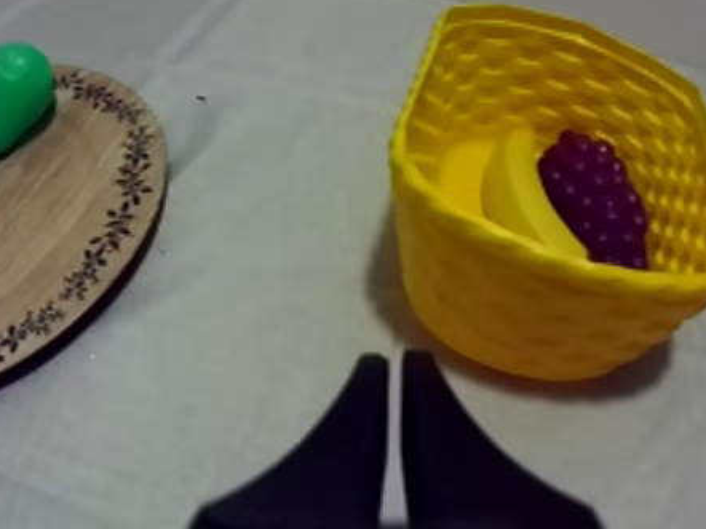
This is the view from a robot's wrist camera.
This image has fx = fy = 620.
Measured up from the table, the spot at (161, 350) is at 0.0cm.
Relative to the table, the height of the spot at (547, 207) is 3.0cm.
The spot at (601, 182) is 4.4cm above the table.
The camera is 26.8cm above the table.
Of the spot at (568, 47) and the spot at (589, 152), the spot at (589, 152) is lower.
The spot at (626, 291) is 9.8cm above the table.
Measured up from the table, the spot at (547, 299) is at 7.9cm.
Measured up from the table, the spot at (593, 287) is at 9.7cm.
